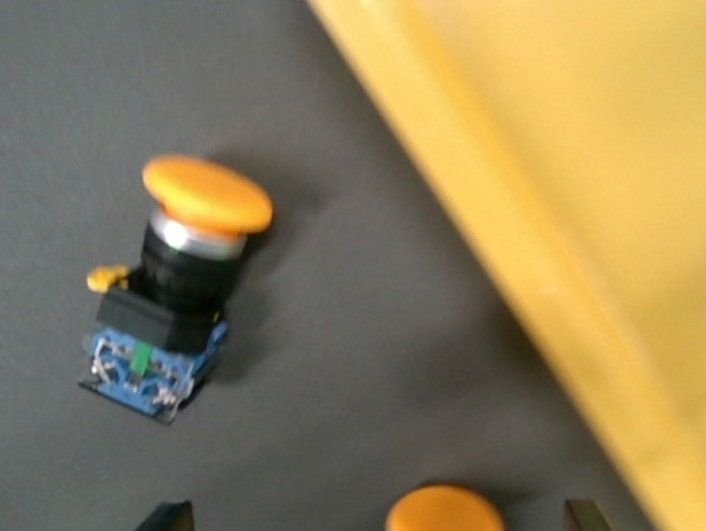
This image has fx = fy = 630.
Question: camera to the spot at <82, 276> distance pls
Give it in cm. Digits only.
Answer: 22.9

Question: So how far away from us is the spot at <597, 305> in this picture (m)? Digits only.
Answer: 0.206

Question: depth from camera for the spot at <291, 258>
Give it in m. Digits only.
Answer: 0.220

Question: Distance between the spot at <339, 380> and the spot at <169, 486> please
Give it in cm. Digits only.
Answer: 8.0

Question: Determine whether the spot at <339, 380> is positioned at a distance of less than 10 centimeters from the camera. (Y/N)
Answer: N

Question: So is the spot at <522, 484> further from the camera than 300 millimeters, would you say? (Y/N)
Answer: N

